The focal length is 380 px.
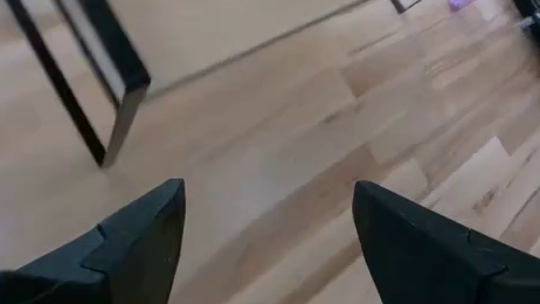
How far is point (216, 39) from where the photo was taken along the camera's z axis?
0.194m

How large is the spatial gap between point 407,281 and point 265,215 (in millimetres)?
269

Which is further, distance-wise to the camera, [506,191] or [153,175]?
[506,191]

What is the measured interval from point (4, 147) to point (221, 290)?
20.5 cm

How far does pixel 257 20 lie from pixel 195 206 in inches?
6.93

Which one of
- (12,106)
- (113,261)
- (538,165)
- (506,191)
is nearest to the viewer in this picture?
(113,261)

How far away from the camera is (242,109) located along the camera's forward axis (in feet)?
1.176

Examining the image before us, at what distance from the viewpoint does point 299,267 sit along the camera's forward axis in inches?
13.93

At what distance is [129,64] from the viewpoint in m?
0.137

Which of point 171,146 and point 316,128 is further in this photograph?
point 316,128

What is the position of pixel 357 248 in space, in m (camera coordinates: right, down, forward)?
(0.084, 0.094, 0.383)

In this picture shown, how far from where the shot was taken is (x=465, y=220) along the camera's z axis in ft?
1.489

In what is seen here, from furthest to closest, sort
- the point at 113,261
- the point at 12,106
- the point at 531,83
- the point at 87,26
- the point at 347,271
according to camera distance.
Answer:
the point at 531,83 > the point at 347,271 > the point at 12,106 > the point at 87,26 > the point at 113,261

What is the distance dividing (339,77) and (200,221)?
0.216m

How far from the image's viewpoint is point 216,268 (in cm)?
32.2

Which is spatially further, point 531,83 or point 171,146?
point 531,83

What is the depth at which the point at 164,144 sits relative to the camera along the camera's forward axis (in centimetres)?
32.0

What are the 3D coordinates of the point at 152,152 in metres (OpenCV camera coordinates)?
(-0.100, 0.000, 0.315)

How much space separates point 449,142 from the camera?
0.470m

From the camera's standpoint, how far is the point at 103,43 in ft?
0.442

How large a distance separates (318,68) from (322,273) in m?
0.207

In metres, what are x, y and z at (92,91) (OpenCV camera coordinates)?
(-0.148, -0.050, 0.303)

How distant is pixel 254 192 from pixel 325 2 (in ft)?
0.591
